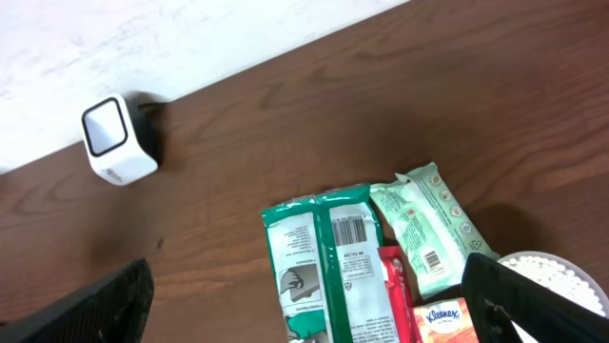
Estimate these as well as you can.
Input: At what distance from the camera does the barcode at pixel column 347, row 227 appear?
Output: 35.5 cm
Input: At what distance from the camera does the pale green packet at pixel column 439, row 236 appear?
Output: 32.1 cm
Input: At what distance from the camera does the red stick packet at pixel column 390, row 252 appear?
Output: 33.5 cm
